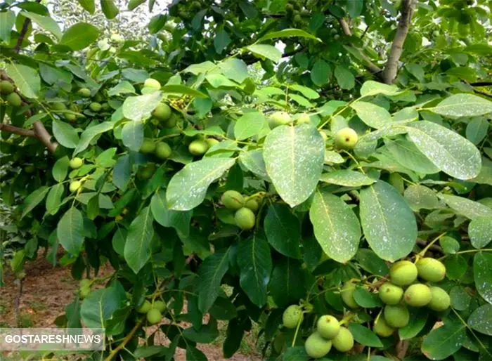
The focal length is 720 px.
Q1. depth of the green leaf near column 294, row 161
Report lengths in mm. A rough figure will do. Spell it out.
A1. one thousand fifty-three millimetres

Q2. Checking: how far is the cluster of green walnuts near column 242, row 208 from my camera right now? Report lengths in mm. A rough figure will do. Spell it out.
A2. one thousand two hundred eighty millimetres

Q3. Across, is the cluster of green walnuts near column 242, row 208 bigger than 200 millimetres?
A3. no

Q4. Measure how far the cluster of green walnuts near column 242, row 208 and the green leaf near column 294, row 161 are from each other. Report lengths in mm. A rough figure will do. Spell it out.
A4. two hundred fifty-two millimetres

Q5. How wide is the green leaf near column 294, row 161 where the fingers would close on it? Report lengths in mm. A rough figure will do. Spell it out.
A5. eighty-six millimetres

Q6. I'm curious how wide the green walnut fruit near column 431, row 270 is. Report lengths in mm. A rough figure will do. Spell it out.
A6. thirty-eight millimetres

